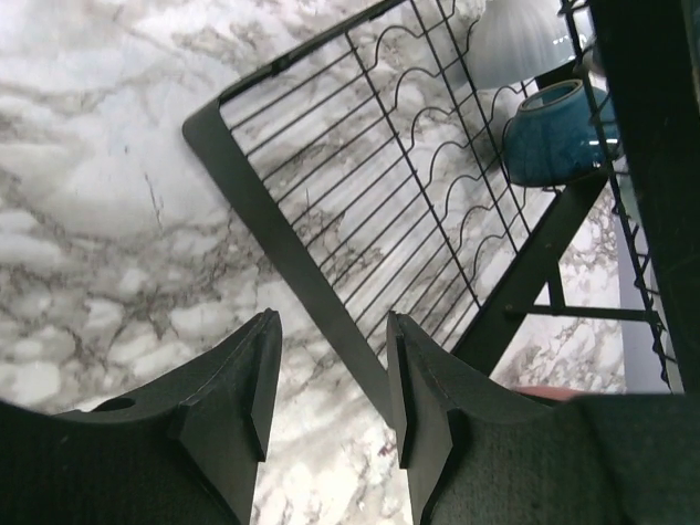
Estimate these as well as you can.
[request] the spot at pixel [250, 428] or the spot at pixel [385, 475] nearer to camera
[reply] spot at pixel [250, 428]
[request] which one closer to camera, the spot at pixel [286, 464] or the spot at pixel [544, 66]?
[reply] spot at pixel [286, 464]
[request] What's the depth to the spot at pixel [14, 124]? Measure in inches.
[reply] 8.4
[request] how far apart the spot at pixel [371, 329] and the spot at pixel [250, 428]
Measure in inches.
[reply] 10.3
